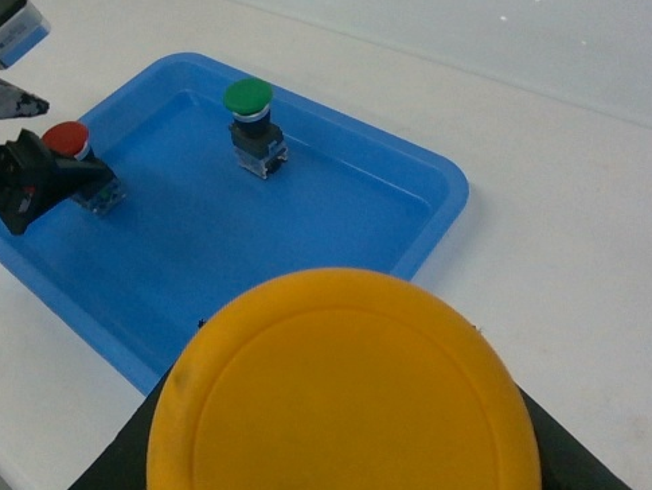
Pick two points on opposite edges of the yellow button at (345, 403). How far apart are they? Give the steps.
Physical span ≈ 4.4 cm
Edges: (157, 403), (523, 403)
Apparent span = 523 − 157 = 366 px
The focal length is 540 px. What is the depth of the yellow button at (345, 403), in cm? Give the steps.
Depth = focal length × physical span / apparent span = 540 × 4.4 / 366 = 6.5 cm
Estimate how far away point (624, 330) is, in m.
0.331
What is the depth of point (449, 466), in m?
0.060
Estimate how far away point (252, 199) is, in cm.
42.9
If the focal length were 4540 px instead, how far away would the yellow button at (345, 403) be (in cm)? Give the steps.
Depth = focal length × physical span / apparent span = 4540 × 4.4 / 366 = 54.6 cm
